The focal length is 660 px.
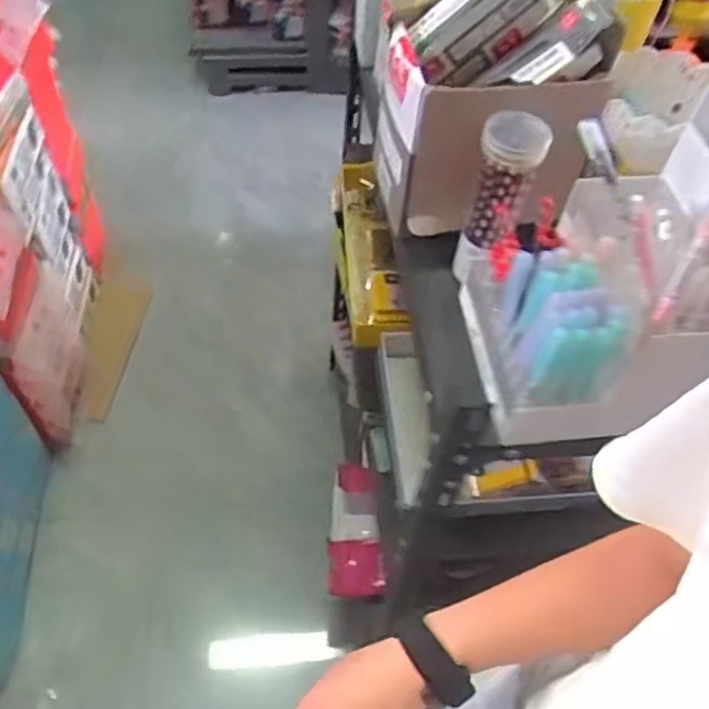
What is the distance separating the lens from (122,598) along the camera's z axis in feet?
5.167

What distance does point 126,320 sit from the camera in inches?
78.34

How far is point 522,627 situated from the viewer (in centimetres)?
45.1

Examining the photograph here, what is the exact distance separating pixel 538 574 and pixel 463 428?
0.457 feet

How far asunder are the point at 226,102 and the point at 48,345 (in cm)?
117.8

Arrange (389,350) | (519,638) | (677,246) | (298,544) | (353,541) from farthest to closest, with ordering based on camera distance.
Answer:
(298,544) → (353,541) → (389,350) → (677,246) → (519,638)

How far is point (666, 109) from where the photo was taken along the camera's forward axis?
0.677 meters

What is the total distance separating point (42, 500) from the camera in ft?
4.785

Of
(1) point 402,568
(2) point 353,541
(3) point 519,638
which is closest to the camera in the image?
(3) point 519,638

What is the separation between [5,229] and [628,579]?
1.197 meters

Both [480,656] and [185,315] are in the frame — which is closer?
[480,656]

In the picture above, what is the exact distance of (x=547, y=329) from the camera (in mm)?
489

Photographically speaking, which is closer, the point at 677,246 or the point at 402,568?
the point at 677,246

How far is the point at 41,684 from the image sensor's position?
1.293 meters

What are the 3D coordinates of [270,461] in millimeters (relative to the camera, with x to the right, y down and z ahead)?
(-207, 264, 1638)

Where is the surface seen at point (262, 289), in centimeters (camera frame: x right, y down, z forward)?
(-25.3, -17.9, 181.8)

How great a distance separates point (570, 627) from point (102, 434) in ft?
4.298

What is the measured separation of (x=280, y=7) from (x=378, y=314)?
1645 mm

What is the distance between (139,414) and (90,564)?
0.364 meters

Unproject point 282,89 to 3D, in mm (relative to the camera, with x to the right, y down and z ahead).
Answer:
(-249, -913, 2276)

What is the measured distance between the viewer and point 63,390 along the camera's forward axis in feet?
5.120

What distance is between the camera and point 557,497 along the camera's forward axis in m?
0.787

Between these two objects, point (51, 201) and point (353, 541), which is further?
point (51, 201)
